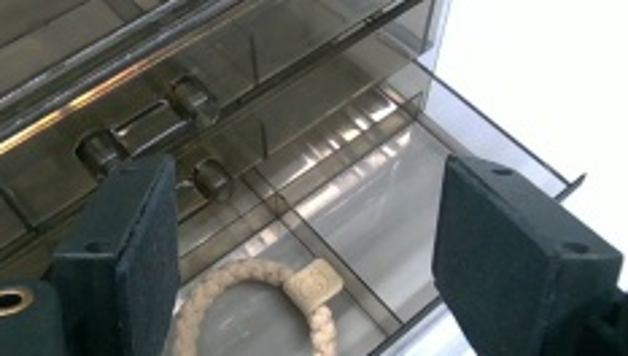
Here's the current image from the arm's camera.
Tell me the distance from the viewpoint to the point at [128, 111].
5.4 inches
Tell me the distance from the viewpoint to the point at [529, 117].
10.1 inches
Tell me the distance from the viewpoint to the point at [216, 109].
5.7 inches
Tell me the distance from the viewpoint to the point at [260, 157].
7.6 inches
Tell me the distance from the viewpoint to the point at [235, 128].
6.7 inches
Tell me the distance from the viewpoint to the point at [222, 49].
5.8 inches
